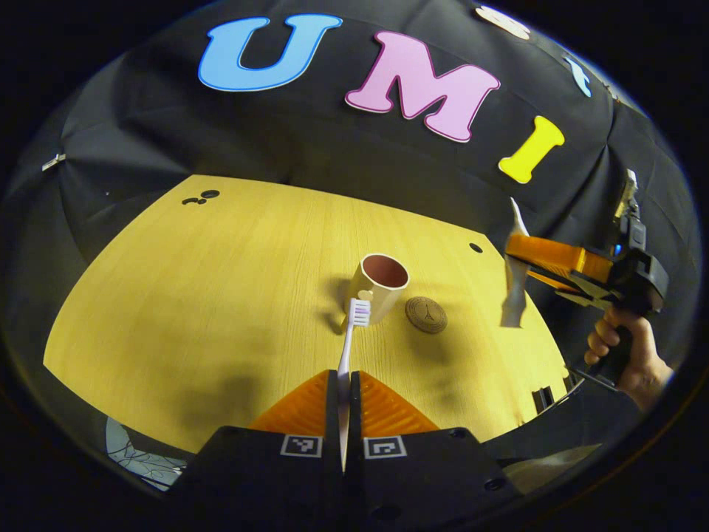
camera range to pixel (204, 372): 0.23 meters
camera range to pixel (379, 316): 0.37 meters
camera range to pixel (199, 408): 0.19 meters
